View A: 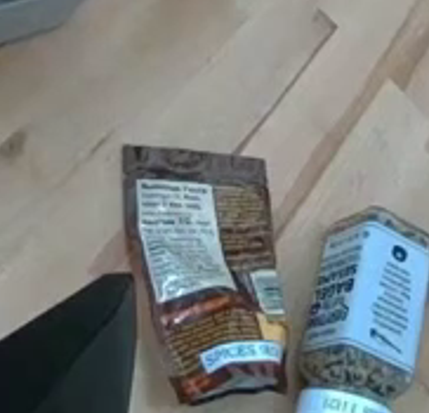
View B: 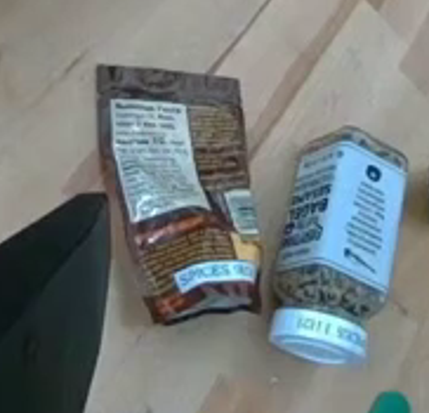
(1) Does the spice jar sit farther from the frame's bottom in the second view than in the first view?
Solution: yes
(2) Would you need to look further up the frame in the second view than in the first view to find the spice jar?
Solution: yes
